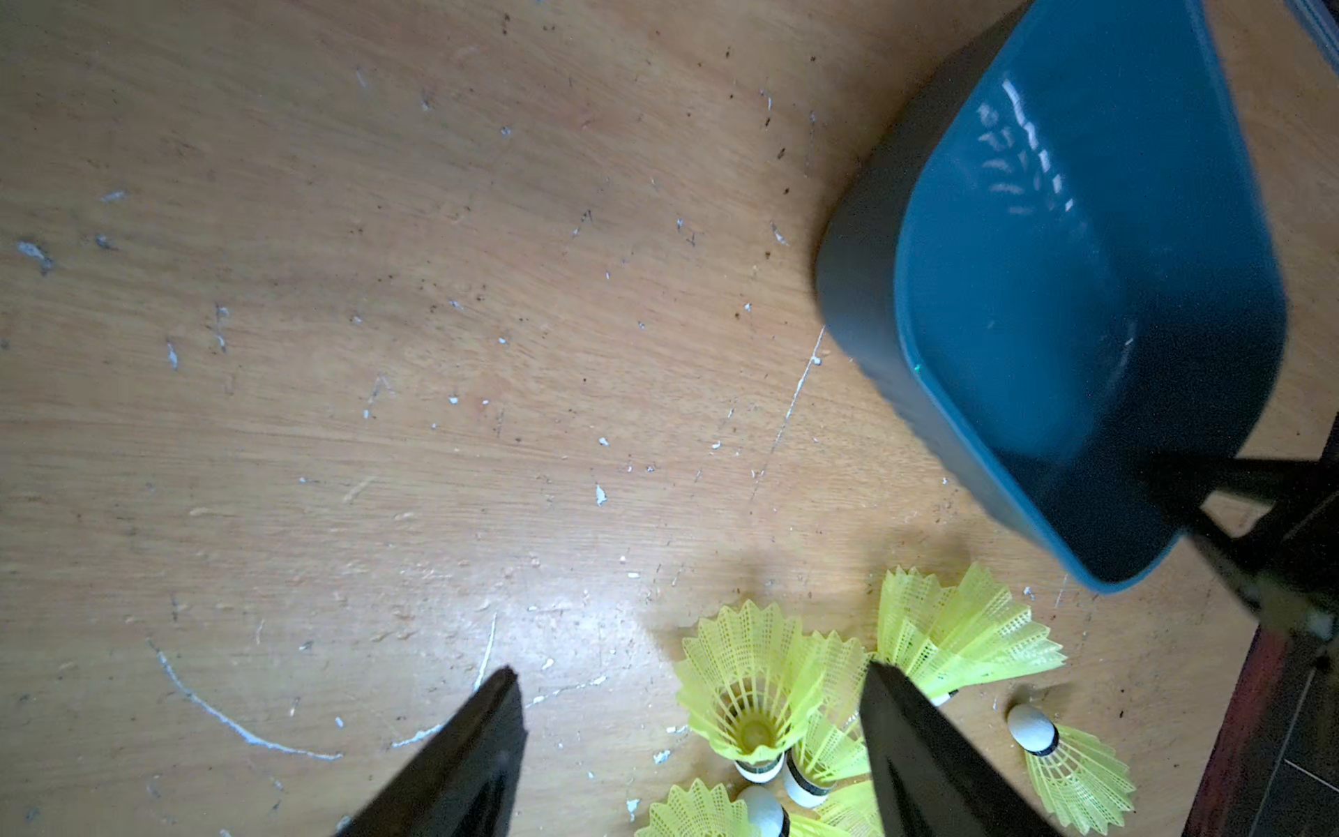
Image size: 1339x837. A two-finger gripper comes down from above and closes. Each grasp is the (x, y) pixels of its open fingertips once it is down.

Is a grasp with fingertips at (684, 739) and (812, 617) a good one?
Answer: Yes

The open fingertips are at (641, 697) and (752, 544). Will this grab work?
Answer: No

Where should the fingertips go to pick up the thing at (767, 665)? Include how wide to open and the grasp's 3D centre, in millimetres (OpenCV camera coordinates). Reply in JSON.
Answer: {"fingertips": [[683, 753], [822, 610]], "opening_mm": 88, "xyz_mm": [35, 112, 217]}

